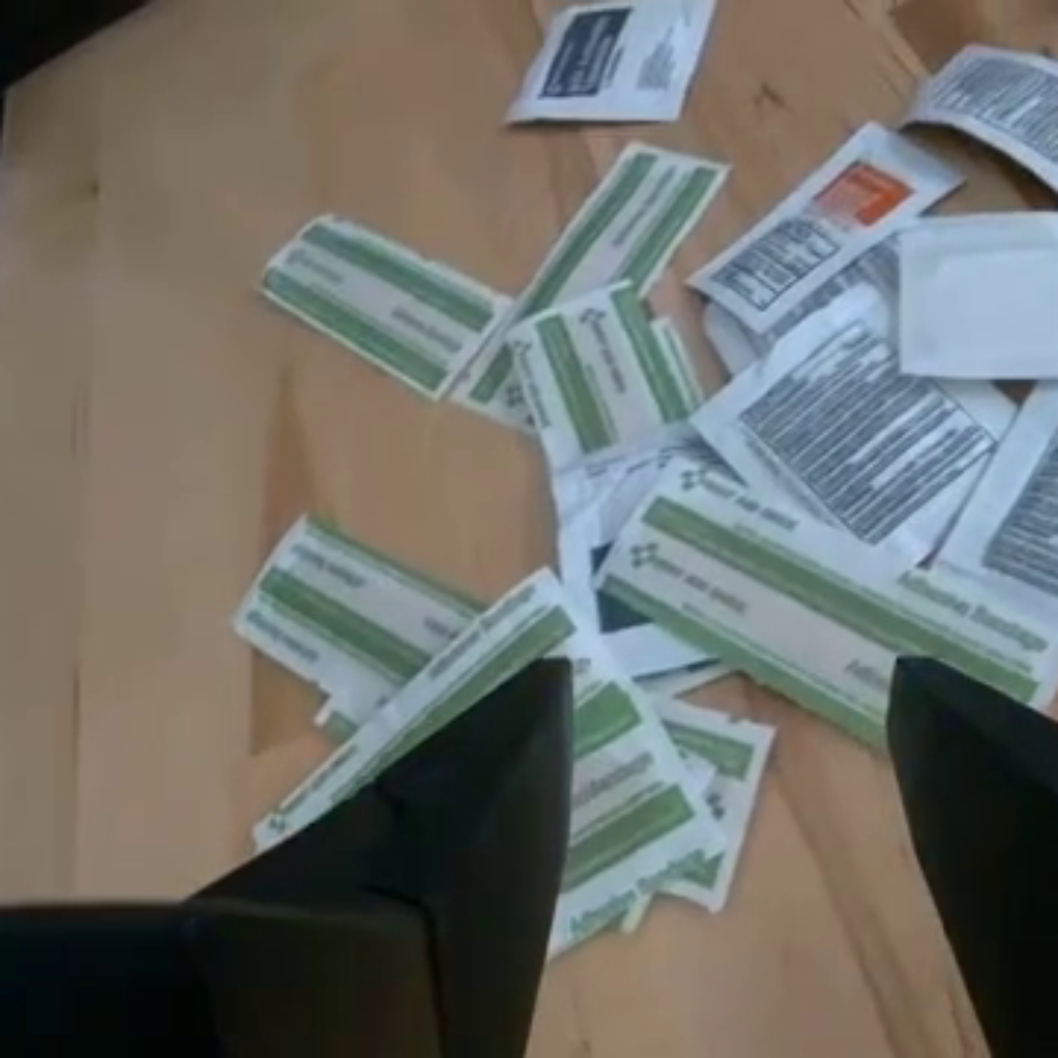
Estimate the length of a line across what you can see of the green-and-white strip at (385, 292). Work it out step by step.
True size ≈ 3.3 cm
Edges: (352, 348), (410, 252)
Apparent size = √((410 - 352)² + (348 - 252)²) = 112 px
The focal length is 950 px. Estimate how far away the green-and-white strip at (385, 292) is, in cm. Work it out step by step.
Depth = focal length × true size / apparent size = 950 × 3.3 / 112 = 28.0 cm
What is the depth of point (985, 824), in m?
0.082
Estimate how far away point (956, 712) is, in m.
0.088
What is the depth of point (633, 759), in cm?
18.4
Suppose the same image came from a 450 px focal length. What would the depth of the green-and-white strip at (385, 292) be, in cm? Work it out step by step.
Depth = focal length × true size / apparent size = 450 × 3.3 / 112 = 13.3 cm
